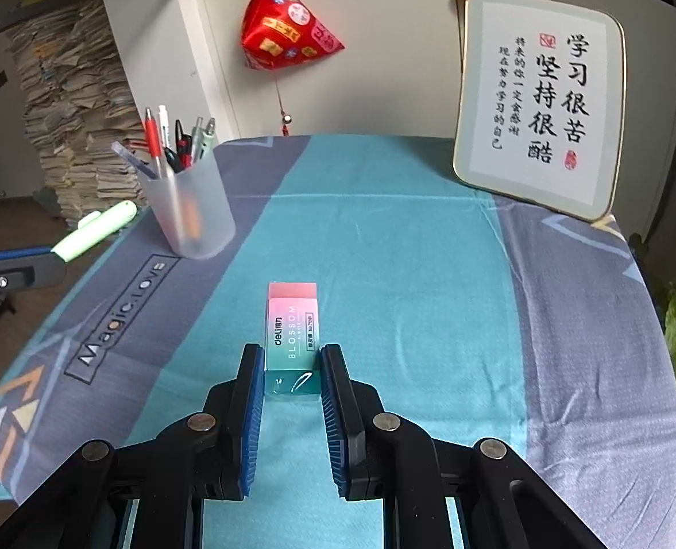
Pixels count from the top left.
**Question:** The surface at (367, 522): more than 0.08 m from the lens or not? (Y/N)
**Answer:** Y

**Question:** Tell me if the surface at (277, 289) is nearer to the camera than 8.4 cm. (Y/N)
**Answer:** N

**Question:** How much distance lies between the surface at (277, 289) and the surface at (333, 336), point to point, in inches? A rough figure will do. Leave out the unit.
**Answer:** 5

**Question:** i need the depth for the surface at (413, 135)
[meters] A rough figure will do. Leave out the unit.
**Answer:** 0.69

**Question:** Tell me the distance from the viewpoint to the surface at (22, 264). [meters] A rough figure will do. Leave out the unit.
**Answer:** 0.13

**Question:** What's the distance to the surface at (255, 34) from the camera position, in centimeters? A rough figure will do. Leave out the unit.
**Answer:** 47

